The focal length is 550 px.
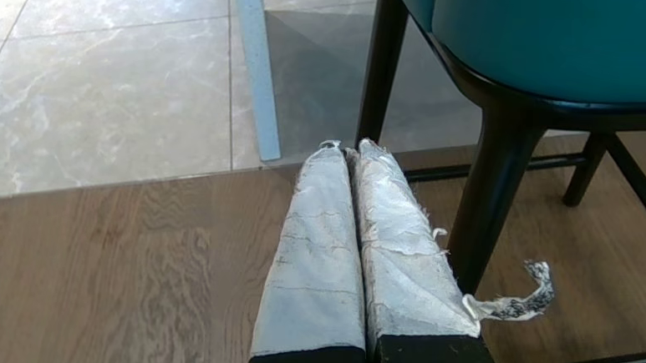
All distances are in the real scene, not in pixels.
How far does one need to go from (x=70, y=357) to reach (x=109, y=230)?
24.5cm

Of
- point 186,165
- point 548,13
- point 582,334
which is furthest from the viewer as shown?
point 186,165

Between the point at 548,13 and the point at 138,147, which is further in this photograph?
the point at 138,147

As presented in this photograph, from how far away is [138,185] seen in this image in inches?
41.30

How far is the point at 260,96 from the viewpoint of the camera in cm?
96.5

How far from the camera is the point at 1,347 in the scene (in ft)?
2.693

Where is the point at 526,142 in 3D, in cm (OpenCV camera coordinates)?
(13.6, -2.6, 37.1)

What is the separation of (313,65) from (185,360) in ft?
2.532

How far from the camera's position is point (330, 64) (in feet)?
4.298

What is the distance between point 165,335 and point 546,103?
0.695 m

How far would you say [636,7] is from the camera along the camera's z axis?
267 millimetres

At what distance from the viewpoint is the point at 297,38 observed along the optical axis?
139.7cm

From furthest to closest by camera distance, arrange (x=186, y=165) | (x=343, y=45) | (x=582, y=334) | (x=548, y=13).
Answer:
(x=343, y=45) → (x=186, y=165) → (x=582, y=334) → (x=548, y=13)

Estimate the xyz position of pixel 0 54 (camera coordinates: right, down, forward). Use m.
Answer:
(-0.848, -0.334, 1.386)

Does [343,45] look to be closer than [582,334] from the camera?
No

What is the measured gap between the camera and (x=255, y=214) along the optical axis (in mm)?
996

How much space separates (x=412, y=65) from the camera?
1.306 metres

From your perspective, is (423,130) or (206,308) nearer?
(206,308)

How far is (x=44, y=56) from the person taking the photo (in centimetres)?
137.2

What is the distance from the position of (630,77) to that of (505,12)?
7.7 cm

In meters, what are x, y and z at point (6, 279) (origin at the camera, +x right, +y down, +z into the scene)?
(-0.548, 0.170, 0.906)

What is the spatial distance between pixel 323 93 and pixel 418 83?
218 mm

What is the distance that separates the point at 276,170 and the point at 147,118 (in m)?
0.341
